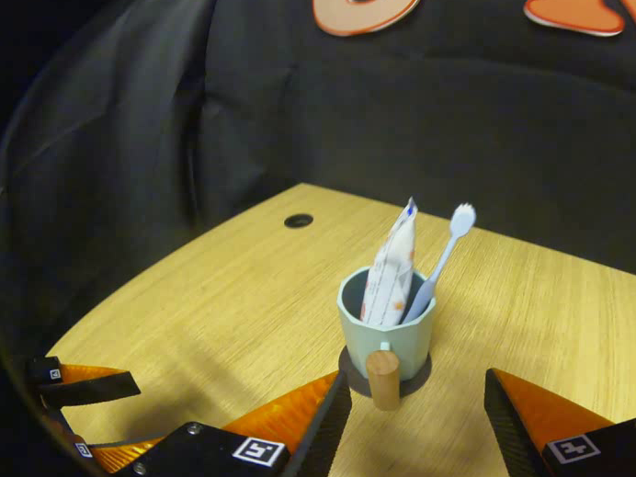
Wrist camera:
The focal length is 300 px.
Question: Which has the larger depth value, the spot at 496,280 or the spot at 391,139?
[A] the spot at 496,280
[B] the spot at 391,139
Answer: B

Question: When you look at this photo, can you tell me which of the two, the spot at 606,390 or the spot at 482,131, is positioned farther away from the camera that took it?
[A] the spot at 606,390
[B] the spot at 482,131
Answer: B

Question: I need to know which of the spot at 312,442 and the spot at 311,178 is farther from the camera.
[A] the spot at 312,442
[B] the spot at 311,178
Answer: B

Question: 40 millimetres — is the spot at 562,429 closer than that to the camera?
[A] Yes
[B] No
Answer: B

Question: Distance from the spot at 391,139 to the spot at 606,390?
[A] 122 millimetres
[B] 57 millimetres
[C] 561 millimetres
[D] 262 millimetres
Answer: C

